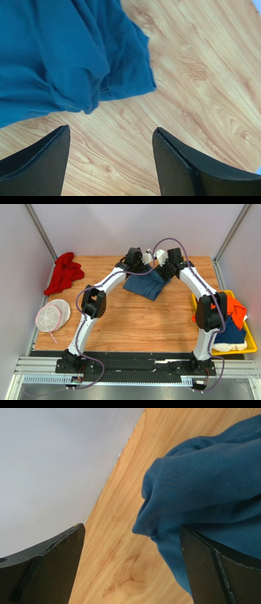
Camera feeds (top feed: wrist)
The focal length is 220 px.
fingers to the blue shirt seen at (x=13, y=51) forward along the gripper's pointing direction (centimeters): 9
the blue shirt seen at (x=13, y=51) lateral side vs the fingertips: left
